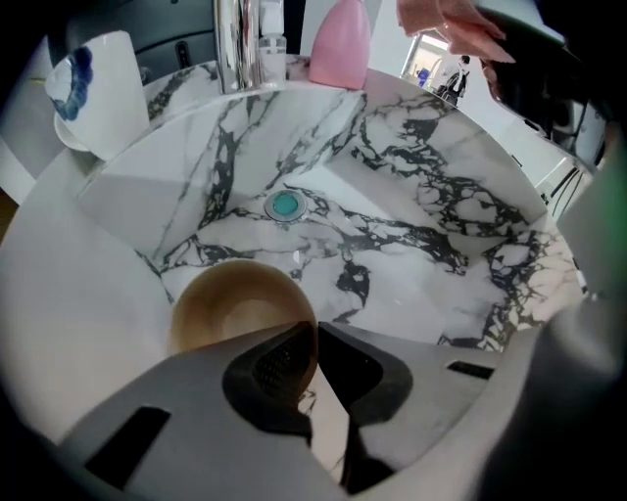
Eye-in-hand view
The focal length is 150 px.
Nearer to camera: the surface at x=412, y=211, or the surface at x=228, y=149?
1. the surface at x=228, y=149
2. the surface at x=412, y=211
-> 1.
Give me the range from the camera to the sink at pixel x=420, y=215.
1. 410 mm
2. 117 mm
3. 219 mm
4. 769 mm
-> 3.
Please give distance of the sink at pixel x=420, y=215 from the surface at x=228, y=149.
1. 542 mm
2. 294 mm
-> 2.
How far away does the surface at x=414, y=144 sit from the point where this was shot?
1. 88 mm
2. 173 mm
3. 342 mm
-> 2.
